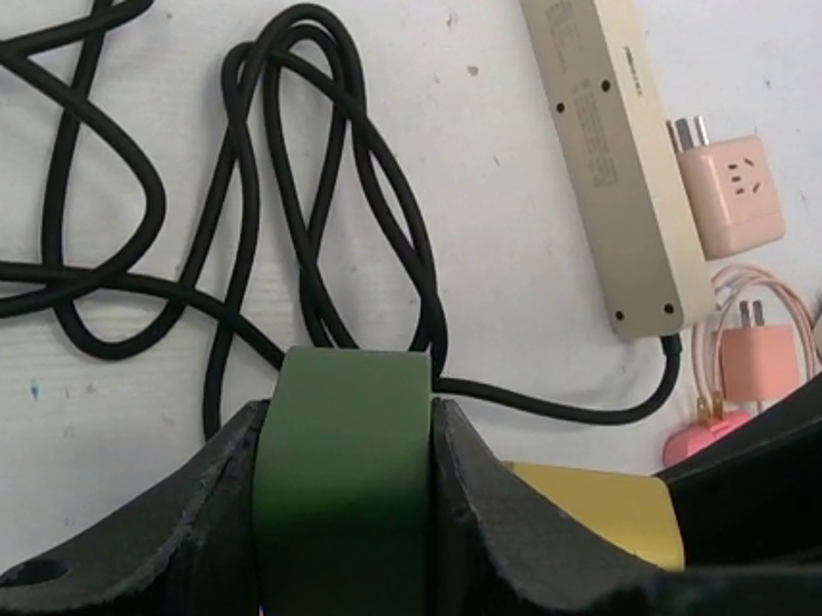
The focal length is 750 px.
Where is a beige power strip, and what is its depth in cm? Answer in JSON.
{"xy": [605, 89], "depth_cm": 36.6}
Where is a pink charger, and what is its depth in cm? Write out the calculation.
Pixel: (757, 367)
Endpoints: (719, 357), (798, 350)
Apparent span = √((798 - 719)² + (357 - 350)²) = 79 px
Real span ≈ 4.5 cm
Depth = focal length · real span / apparent span = 750 · 4.5 / 79 = 42.7 cm
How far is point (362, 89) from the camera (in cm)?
31.2
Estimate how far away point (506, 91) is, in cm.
38.5
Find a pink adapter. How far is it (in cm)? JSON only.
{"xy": [730, 196], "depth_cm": 37.3}
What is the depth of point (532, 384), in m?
0.37
